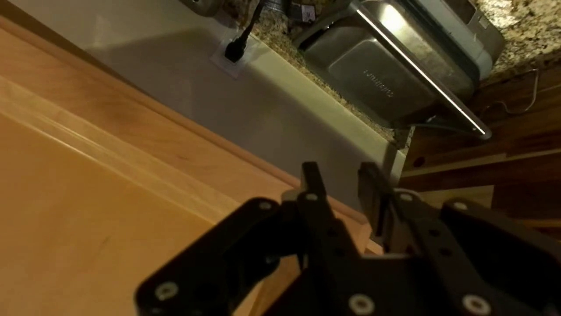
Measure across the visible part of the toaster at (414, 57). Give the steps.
Physical span ~ 23.2 cm
Edges: (370, 116), (439, 26)
Apparent span = sqrt((439 - 370)**2 + (116 - 26)**2) = 113 px
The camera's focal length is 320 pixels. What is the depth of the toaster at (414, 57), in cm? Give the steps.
Distance = focal length * physical span / apparent span = 320 * 23.2 / 113 = 65.7 cm
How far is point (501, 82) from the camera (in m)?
0.677
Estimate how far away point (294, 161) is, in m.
0.725
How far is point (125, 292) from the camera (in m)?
0.254
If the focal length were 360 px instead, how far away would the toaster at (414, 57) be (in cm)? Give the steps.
Distance = focal length * physical span / apparent span = 360 * 23.2 / 113 = 73.9 cm
